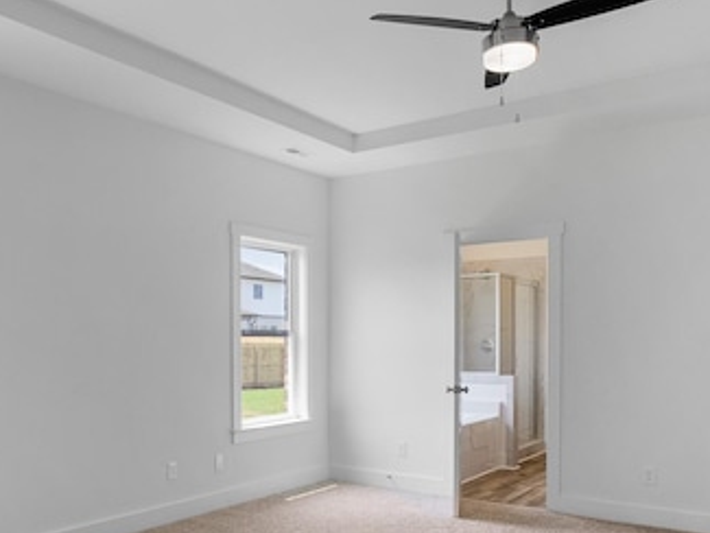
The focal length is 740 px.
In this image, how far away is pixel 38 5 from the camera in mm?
3347

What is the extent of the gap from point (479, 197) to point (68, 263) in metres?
3.19

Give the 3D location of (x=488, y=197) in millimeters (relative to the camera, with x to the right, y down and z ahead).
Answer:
(966, -498, 5911)

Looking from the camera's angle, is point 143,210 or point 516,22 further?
point 143,210

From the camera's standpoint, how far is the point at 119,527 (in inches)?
169

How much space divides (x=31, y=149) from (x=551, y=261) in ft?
11.9

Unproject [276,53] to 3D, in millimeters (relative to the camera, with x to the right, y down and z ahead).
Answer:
(-450, -1154, 4153)

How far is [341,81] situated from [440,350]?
2.35 metres

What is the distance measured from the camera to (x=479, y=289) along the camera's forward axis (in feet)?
26.4

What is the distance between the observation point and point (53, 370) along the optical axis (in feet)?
13.0

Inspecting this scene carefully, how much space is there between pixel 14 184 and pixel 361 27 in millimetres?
2001

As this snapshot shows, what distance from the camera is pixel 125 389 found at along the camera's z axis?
445cm

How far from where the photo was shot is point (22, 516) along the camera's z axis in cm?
371

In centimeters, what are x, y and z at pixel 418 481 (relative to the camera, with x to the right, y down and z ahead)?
(49, 173, 593)

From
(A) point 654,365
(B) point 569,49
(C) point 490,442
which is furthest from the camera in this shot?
(C) point 490,442

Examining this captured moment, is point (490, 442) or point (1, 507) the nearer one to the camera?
point (1, 507)

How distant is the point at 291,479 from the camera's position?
587 centimetres

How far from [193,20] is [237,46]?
394mm

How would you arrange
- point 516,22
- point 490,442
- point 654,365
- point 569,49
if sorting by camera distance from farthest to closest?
point 490,442 > point 654,365 > point 569,49 > point 516,22

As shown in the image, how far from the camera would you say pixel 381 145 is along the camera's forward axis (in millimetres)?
5698

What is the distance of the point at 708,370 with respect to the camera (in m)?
5.10

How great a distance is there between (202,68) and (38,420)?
2230mm

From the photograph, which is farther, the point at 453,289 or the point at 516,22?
the point at 453,289
